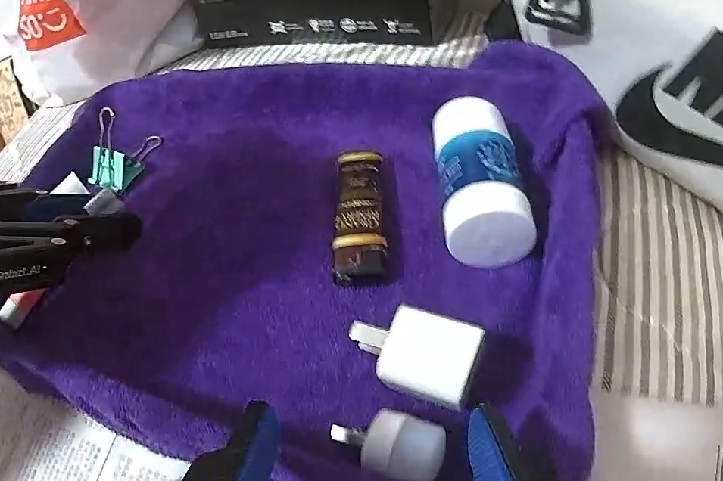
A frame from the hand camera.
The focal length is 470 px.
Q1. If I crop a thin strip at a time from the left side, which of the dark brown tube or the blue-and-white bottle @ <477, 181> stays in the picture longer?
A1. the blue-and-white bottle

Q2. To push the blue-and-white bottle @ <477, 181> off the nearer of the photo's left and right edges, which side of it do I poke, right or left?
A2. left

